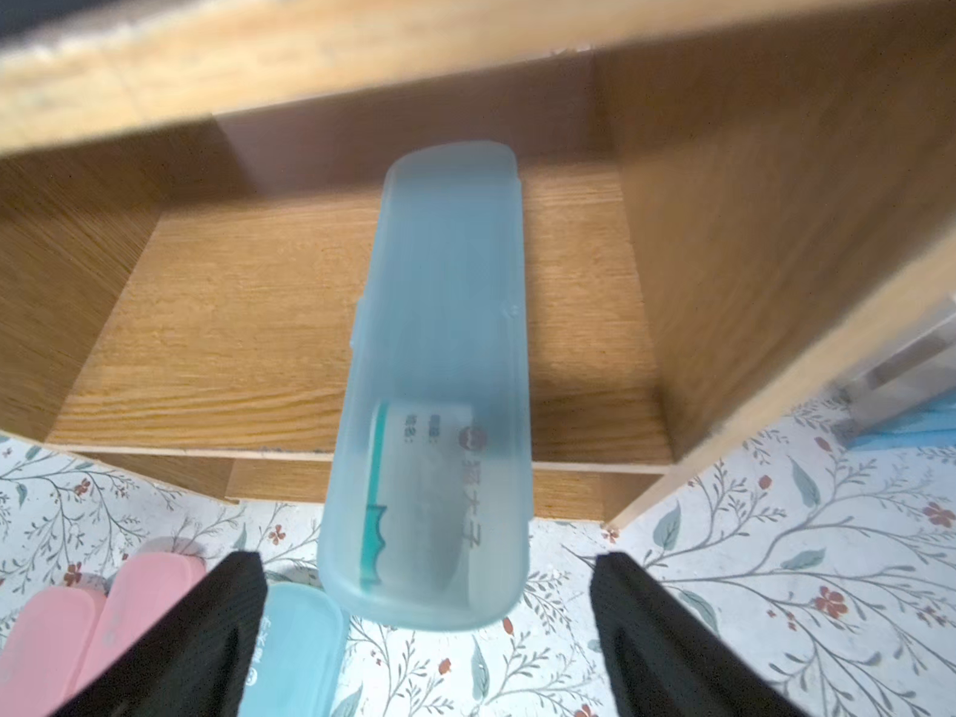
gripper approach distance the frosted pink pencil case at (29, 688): 10.8cm.
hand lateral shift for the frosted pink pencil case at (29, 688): Left 31.0cm.
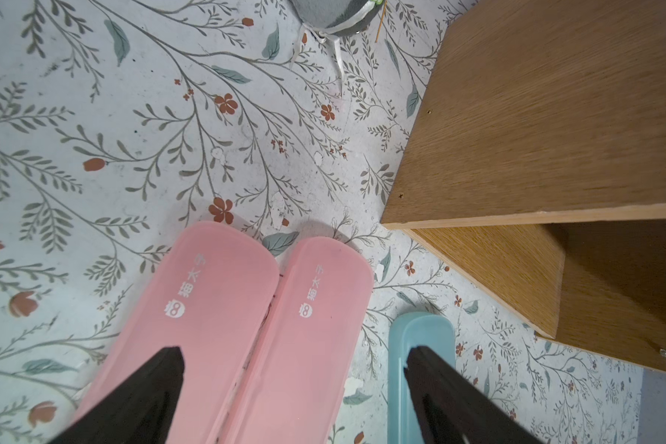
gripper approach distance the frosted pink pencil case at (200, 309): 5.2cm.
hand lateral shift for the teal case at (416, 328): Right 10.9cm.
